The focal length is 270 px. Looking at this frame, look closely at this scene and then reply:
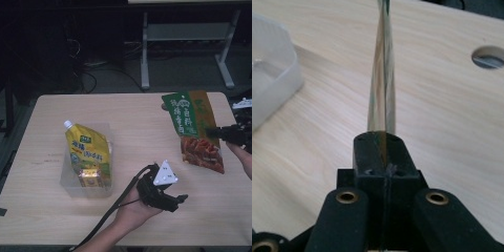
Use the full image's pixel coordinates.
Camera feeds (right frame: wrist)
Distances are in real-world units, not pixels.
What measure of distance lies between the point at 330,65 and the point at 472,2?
1.503 meters

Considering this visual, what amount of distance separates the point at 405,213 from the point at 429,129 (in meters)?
0.270

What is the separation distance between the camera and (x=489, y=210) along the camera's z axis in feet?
0.911

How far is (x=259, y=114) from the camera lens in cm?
36.5

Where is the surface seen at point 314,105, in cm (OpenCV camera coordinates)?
(-9.4, -3.1, 39.1)

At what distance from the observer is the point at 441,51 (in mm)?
421

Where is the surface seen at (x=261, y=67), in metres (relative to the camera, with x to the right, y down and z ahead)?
(-0.205, -0.103, 0.458)

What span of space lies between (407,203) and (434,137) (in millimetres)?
263

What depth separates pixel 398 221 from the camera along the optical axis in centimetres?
7.9

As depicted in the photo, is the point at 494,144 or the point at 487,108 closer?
the point at 494,144

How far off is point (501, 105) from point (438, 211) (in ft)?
1.042

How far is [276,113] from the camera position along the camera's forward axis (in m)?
0.392

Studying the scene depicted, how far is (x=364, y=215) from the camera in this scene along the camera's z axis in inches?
2.52

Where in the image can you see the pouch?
(381,77)

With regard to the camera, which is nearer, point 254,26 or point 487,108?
point 487,108

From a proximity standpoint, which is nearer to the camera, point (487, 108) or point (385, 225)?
point (385, 225)

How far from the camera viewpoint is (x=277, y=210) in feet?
0.992

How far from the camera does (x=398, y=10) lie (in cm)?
49.9
